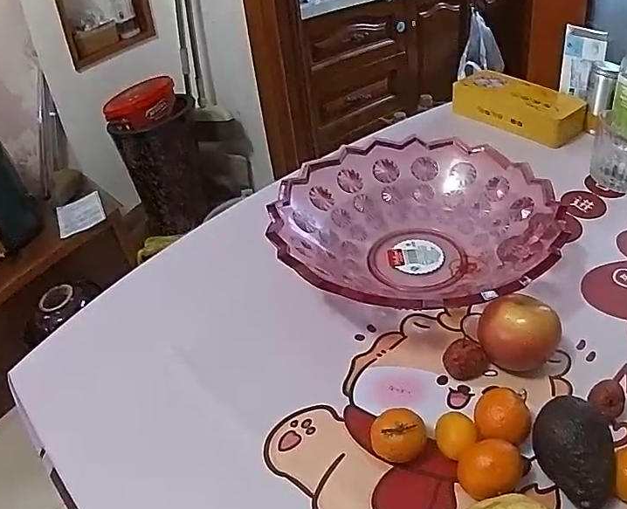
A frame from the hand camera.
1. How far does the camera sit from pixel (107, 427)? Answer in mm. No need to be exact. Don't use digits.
four hundred twenty-three millimetres
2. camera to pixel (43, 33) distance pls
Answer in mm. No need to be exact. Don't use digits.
one thousand three hundred fifty-eight millimetres
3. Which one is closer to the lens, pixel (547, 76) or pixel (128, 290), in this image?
pixel (128, 290)
